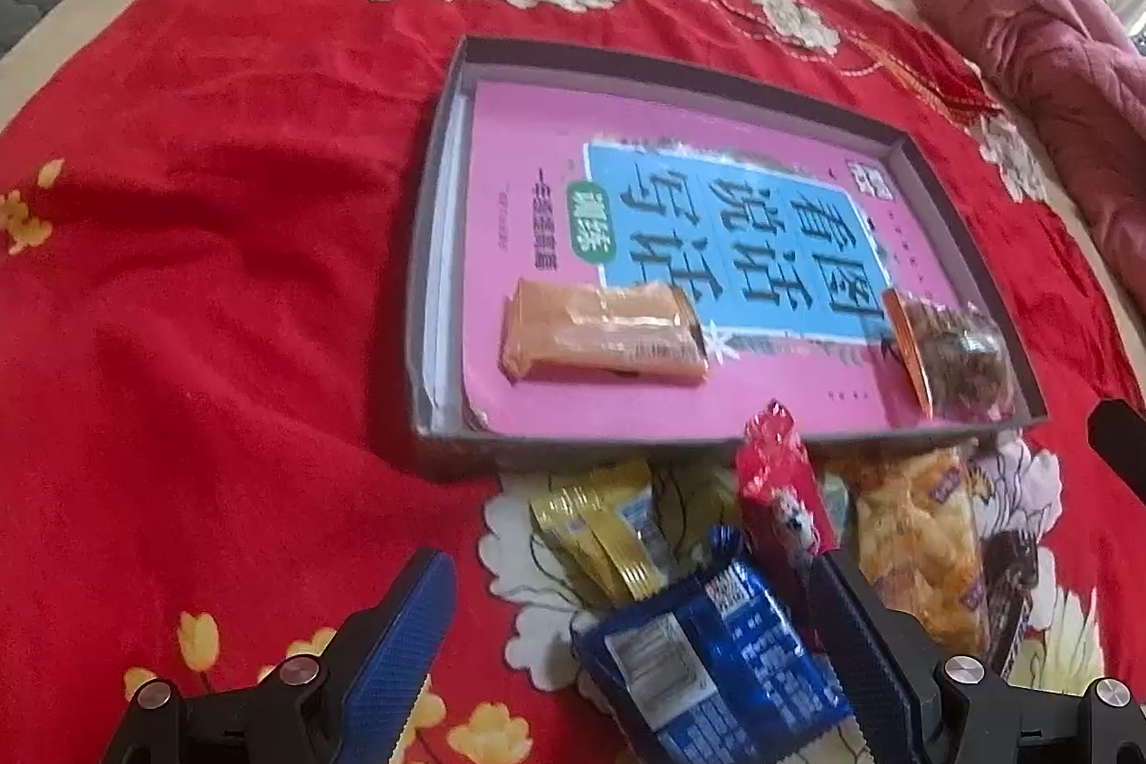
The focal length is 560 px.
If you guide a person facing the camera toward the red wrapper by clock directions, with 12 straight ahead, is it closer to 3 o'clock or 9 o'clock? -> 9 o'clock
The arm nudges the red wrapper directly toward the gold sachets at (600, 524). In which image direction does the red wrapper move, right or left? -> Left
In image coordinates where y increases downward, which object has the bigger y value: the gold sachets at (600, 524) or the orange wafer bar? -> The gold sachets
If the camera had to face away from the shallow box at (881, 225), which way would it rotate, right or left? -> Left
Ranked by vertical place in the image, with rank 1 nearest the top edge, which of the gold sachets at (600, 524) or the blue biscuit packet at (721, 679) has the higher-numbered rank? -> The blue biscuit packet
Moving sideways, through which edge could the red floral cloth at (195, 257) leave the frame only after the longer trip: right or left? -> Right
